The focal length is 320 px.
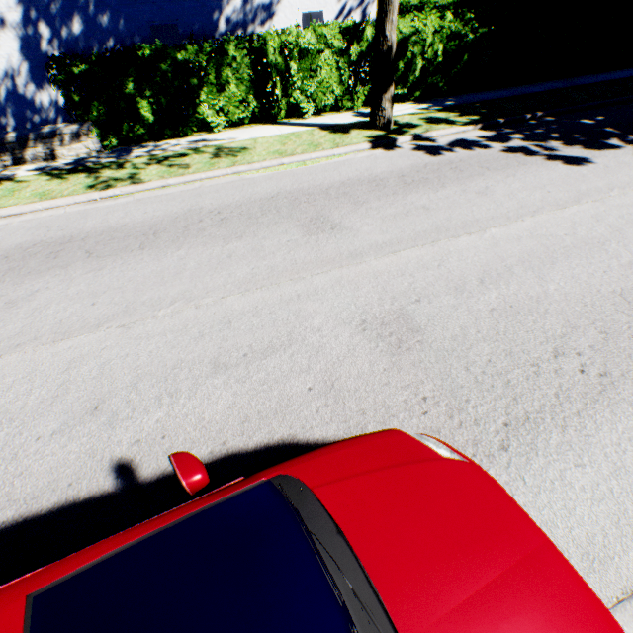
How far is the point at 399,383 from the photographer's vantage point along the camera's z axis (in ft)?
10.8

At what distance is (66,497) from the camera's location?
267 cm

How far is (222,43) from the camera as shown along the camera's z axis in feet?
27.9

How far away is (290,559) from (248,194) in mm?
6567

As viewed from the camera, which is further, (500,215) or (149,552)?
(500,215)

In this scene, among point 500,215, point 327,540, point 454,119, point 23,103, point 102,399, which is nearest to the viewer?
point 327,540

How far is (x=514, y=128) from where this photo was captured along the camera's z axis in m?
8.84

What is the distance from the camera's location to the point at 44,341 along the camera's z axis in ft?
13.0

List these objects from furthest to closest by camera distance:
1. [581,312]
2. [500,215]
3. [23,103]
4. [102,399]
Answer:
[23,103]
[500,215]
[581,312]
[102,399]

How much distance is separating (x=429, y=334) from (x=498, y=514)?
2258mm

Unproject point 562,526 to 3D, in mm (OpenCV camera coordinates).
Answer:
(1835, 1569, 2363)

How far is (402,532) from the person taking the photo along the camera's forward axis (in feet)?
4.92

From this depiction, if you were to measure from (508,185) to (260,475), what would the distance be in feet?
23.4

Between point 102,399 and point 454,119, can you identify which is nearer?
point 102,399

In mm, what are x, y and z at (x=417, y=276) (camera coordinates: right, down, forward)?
(1434, -567, 4477)

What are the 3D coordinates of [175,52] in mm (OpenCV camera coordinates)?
(-3649, -6825, 8195)

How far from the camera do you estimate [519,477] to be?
8.57 feet

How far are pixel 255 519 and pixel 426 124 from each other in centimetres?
1062

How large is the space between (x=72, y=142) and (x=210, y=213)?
18.3 ft

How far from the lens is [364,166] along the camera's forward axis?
743cm

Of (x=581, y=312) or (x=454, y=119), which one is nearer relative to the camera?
(x=581, y=312)

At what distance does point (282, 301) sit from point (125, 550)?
3.24 m

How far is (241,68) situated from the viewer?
8930 mm
